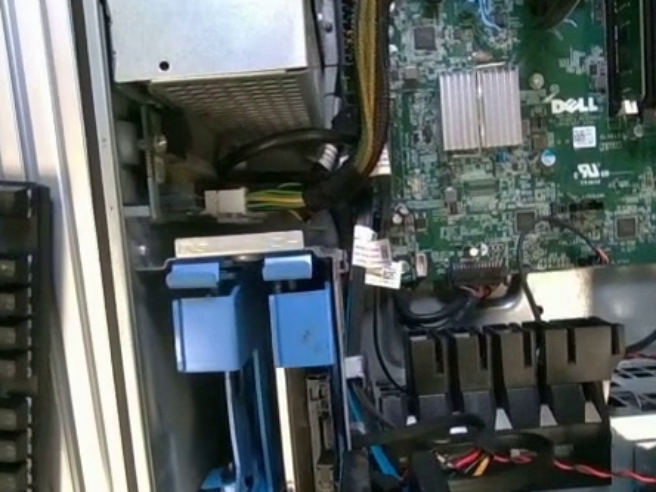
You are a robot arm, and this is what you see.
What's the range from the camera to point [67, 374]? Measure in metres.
Approximately 0.371 metres.
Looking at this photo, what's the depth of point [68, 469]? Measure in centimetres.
Looks like 37.3 centimetres.
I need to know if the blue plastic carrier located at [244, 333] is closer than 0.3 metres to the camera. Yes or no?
yes
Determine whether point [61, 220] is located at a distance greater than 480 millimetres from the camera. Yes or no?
no
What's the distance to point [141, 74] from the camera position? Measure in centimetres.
I'd say 19.3 centimetres.
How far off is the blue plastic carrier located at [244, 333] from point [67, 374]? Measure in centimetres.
21.4 centimetres
